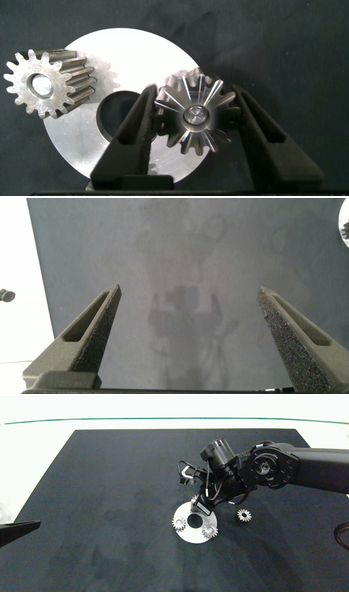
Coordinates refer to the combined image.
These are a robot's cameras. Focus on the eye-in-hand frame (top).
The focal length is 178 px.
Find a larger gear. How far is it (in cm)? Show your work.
Pixel: (197, 117)
Edges: (158, 96), (227, 128)
Size in the image = √((227 − 158)² + (128 − 96)²) = 76 px
Actual size ≈ 4.4 cm
Depth = focal length × actual size / size in the image = 178 × 4.4 / 76 = 10.3 cm
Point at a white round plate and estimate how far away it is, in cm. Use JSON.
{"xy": [136, 54], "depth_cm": 11.9}
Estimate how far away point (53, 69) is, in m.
0.099
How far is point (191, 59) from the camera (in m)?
0.119
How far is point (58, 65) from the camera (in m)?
0.099
